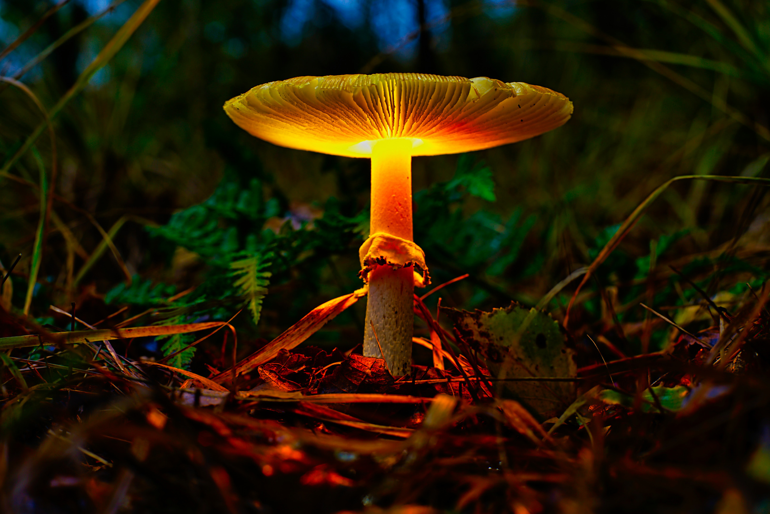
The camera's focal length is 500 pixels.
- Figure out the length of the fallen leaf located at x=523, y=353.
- 4.7 centimetres
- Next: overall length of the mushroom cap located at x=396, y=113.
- 10.6 centimetres
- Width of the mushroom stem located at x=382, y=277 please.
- 1.3 centimetres
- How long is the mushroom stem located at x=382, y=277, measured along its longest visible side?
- 8.0 centimetres
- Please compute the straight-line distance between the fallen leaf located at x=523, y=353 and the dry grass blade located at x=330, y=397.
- 6.0 centimetres
